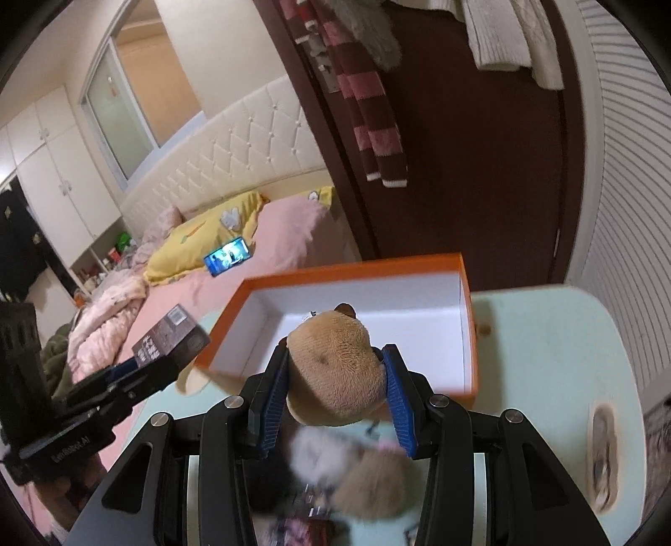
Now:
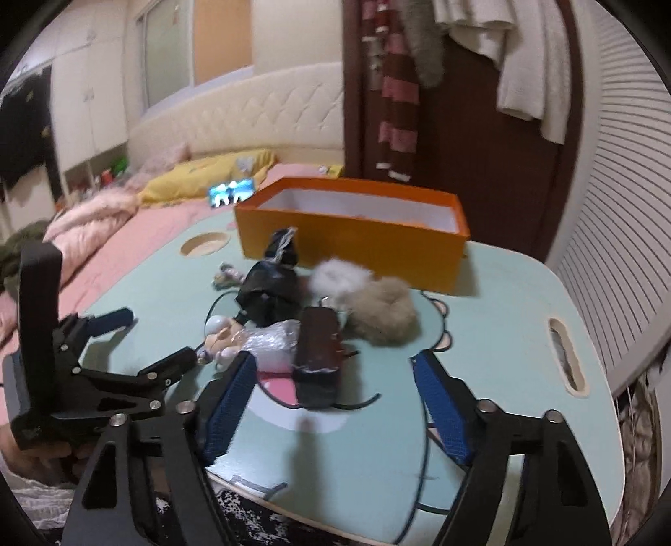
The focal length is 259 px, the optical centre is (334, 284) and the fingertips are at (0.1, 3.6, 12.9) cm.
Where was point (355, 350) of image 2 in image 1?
[344, 526]
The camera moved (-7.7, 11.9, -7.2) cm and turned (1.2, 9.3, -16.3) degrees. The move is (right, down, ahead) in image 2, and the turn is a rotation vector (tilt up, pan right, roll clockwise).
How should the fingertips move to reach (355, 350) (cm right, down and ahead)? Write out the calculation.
Match in image 1: (344, 526)
Lens distortion: too large to triangulate
Depth ≈ 19.1 cm
Right of the camera = (x − centre x) × depth / focal length = (355 − 334) × 19.1 / 259 = 1.5 cm
Down from the camera = (y − centre y) × depth / focal length = (350 − 284) × 19.1 / 259 = 4.9 cm
From the fingertips = (right, down, depth) − fingertips = (1.5, 4.9, 19.1) − (0.1, 3.6, 12.9) = (1.4, 1.3, 6.2) cm
Would the fingertips close on that exact spot? no
